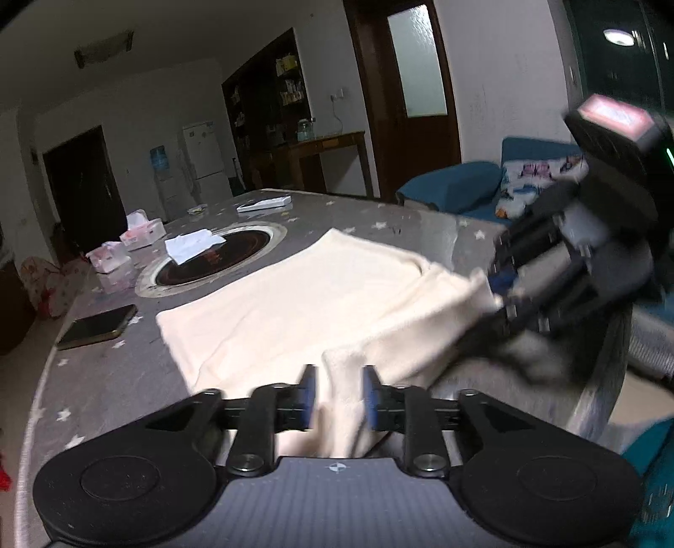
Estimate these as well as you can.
Depth estimate for the cream garment at x=320, y=290, please. Use cm. No need to be exact. Return JSON. Answer: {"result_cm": 34}
What is the depth value of the grey star-patterned table at x=105, y=380? Use cm. No need to be exact. Return JSON. Answer: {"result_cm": 27}
What distance separates the spot at pixel x=164, y=125 from the camera? Use cm. No need to be exact. Return JSON. Answer: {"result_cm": 369}
For my depth test, please say which of the spot at pixel x=515, y=373 and the spot at pixel x=108, y=330 is the farther object. Return JSON. Answer: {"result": "spot at pixel x=108, y=330"}
Distance from camera: which is greater, the spot at pixel x=220, y=361 or the spot at pixel x=149, y=286? Return JSON. Answer: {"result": "spot at pixel x=149, y=286"}
